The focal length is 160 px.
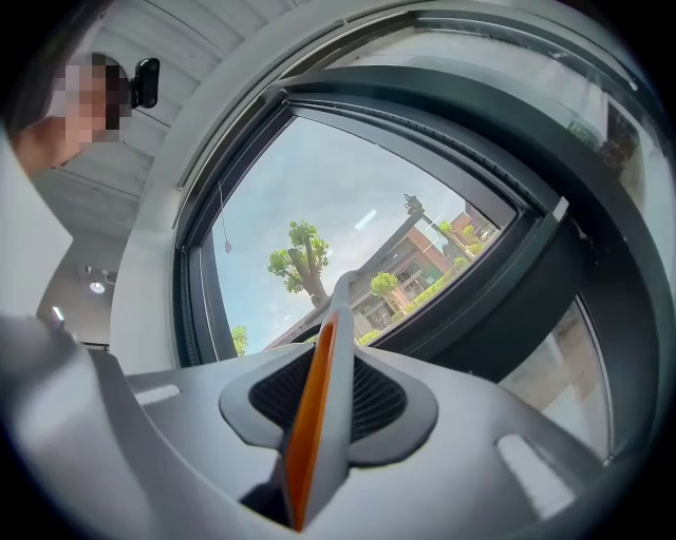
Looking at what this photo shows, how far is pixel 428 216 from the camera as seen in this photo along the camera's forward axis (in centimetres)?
22.2

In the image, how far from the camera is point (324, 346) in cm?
9.8

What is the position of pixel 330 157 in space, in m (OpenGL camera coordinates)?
(-0.010, 0.260, -0.340)

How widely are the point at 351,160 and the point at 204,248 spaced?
0.77 m

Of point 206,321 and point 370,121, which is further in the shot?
point 206,321

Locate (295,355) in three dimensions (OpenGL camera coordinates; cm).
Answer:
(-2.2, -5.1, -8.2)

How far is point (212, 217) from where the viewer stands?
574 mm

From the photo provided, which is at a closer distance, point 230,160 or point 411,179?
point 411,179

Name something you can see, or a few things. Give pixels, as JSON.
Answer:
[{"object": "orange-striped handle", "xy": [314, 422]}]

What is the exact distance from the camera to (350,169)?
30.8 centimetres

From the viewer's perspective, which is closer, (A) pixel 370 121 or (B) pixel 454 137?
(B) pixel 454 137

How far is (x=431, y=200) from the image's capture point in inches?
8.69

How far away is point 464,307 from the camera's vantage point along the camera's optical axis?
4.75 inches

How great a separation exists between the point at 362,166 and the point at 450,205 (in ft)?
0.61

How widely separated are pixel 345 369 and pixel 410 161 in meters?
0.32

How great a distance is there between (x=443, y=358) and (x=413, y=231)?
0.18 meters

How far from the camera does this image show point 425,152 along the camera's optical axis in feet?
0.61

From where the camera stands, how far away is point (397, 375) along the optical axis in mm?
58
